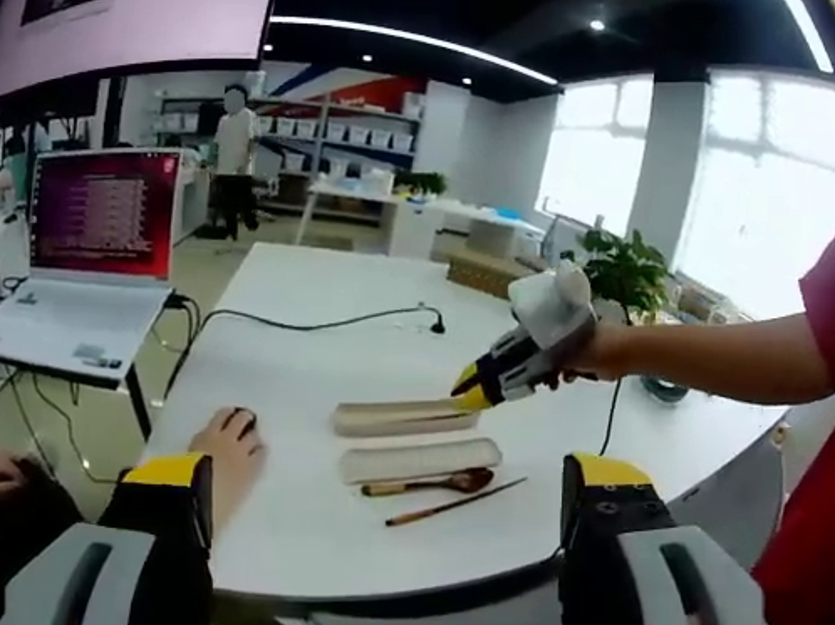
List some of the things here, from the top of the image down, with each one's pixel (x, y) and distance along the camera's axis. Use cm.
- white storage bin: [304, 129], 528.9 cm
- white storage bin: [379, 138], 554.2 cm
- green potted plant: [420, 183], 375.7 cm
- green potted plant: [631, 273], 100.1 cm
- wooden spoon: [473, 480], 43.9 cm

